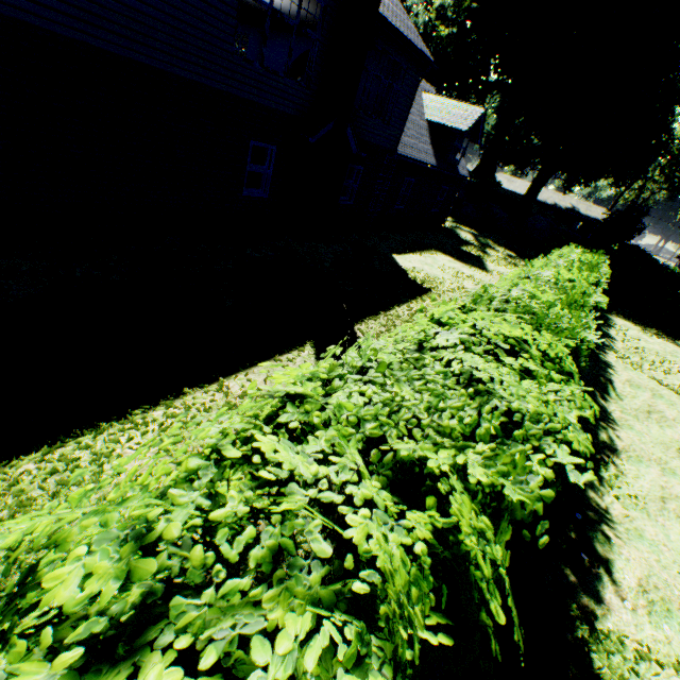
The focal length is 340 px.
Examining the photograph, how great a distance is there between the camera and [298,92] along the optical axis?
1043 cm

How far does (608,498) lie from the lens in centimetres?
624

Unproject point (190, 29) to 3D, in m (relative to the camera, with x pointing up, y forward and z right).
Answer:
(6.95, 7.60, -3.34)

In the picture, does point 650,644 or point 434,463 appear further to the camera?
point 650,644

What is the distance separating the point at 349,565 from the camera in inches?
61.9

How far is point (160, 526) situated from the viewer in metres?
1.45

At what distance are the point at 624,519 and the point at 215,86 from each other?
41.9 feet

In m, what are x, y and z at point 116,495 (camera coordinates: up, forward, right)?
(-0.72, 1.57, -1.03)

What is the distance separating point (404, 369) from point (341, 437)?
136 cm

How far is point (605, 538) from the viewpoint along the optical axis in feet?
16.6

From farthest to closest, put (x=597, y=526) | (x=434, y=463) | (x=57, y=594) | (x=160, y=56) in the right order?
(x=160, y=56) > (x=597, y=526) > (x=434, y=463) > (x=57, y=594)

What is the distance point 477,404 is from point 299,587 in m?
2.17

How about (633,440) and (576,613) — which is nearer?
(576,613)

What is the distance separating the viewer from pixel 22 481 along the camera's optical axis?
343 cm

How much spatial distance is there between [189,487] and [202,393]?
351 cm

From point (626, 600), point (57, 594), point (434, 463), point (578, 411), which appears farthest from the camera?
point (626, 600)

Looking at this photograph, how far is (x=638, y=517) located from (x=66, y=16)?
1364 cm

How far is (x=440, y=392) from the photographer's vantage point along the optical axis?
2.57 metres

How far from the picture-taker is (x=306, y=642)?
1.46 metres

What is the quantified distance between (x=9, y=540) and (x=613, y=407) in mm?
11899

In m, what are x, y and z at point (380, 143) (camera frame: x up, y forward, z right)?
(8.47, 14.70, 1.77)

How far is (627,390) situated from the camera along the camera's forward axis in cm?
1008
